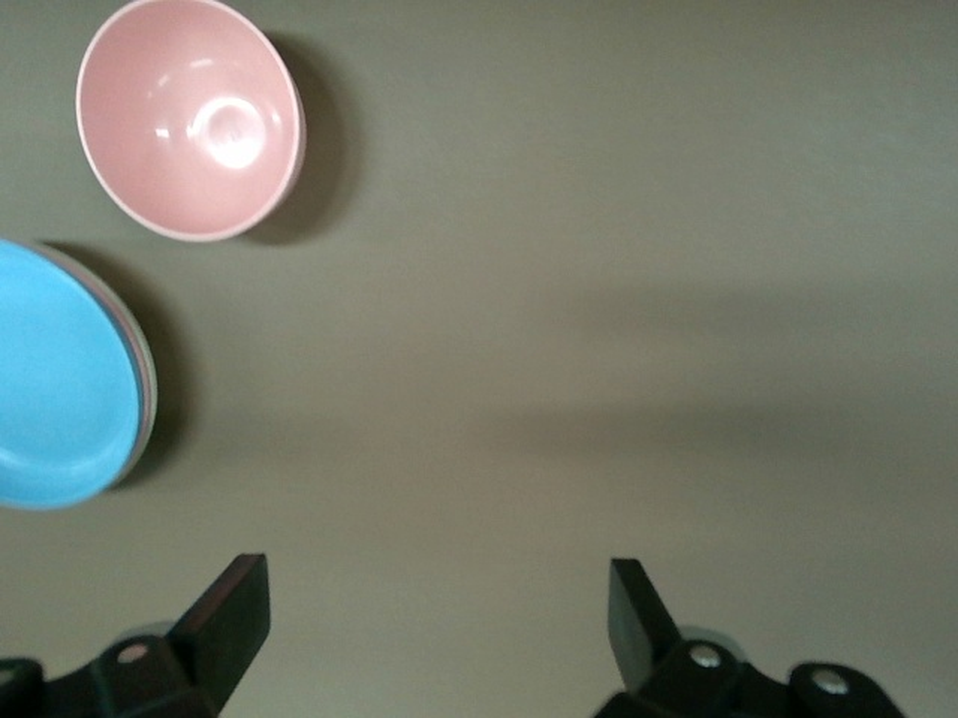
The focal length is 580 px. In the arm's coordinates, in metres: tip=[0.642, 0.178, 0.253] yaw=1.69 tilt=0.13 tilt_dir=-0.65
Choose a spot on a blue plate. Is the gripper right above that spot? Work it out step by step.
Blue plate: pixel (60, 376)
Going straight down, the gripper lands at: (496, 371)
Error right in the picture: about -0.321 m
Error up in the picture: about -0.002 m
Picture right, in the arm's axes = (cos(yaw), sin(yaw)) = (cos(1.69), sin(1.69)) = (-0.119, 0.993)
Picture up, in the arm's axes = (-sin(yaw), cos(yaw)) = (-0.993, -0.119)
Move = error right * picture right + error up * picture up = -0.321 * (-0.119, 0.993) + (-0.002) * (-0.993, -0.119) = (0.040, -0.319) m
New position = tip + move = (0.642, 0.178) + (0.040, -0.319) = (0.682, -0.141) m
Distance to move = sqrt(0.040^2 + (-0.319)^2) = 0.321 m
Lined up (within 0.02 m)? 0.321 >= 0.02, so no
